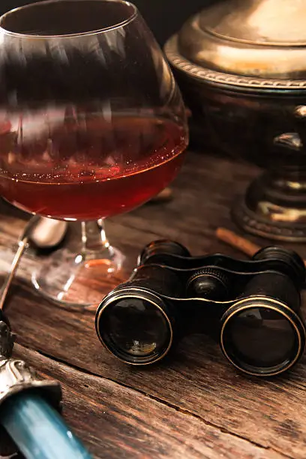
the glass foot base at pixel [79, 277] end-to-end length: 6.2 centimeters.
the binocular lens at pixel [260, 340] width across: 4.4 centimeters.
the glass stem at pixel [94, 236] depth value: 66.7 centimeters.
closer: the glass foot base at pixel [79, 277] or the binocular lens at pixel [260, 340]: The binocular lens.
